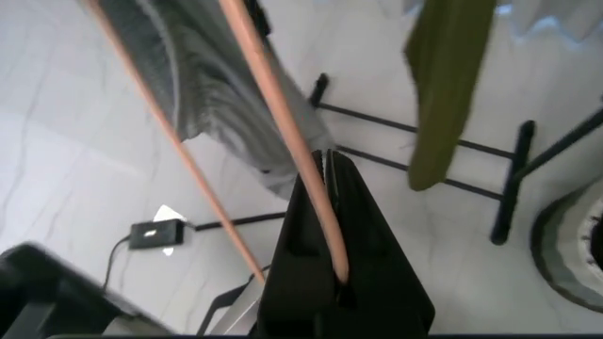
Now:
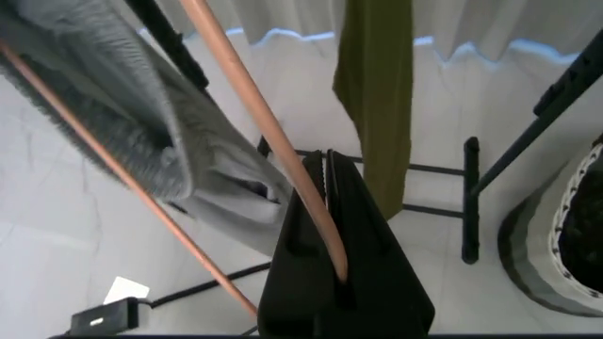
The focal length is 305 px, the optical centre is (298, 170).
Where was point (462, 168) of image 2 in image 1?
[511, 150]
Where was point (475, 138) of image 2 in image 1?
[532, 122]
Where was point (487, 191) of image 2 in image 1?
[532, 177]
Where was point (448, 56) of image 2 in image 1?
[524, 30]
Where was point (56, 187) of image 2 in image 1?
[122, 115]
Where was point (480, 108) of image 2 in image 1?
[547, 92]
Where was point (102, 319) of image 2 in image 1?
[154, 232]
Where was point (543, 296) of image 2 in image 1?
[564, 284]
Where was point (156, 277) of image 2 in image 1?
[202, 206]
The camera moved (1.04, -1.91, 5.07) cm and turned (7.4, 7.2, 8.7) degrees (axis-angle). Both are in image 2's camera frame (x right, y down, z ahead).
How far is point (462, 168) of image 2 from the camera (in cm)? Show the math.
Same point in image 1: (511, 150)
Lens distortion: small
With the camera's turn undone = (511, 150) rotated by (-7.4, -7.2, -8.7) degrees = (455, 163)
Parallax in x = 455 - 462 = -7 px, too small to triangulate
Depth: about 99.7 cm
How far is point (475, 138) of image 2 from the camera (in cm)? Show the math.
Same point in image 1: (532, 122)
Lens distortion: too large to triangulate
Depth: about 98.4 cm
